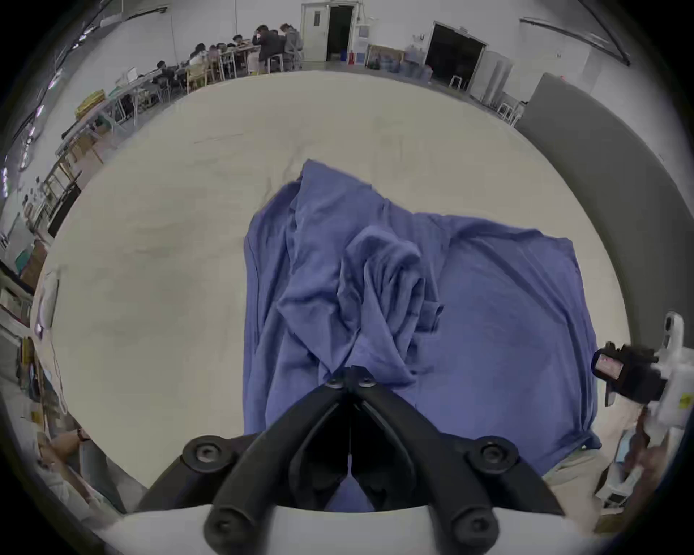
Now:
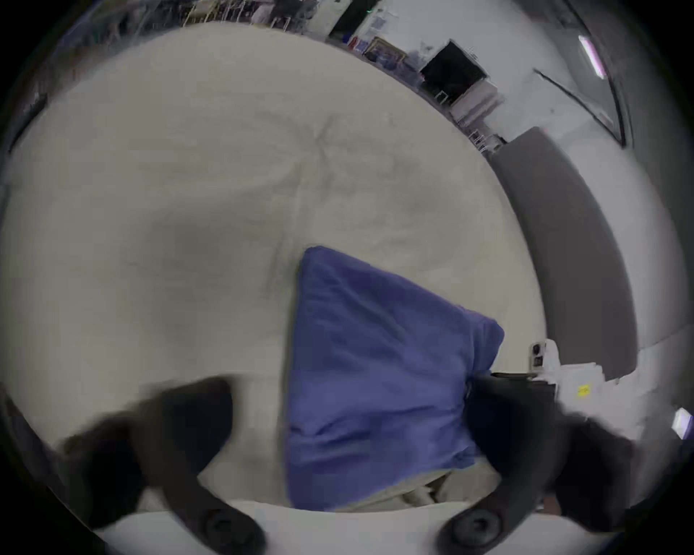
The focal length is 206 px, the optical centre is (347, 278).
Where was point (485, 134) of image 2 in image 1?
[511, 104]
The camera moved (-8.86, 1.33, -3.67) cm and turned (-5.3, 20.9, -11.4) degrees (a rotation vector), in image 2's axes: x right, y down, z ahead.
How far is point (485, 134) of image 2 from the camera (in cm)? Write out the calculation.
Same point in image 1: (511, 104)
Lens distortion: too large to triangulate
Estimated depth ≈ 437.7 cm
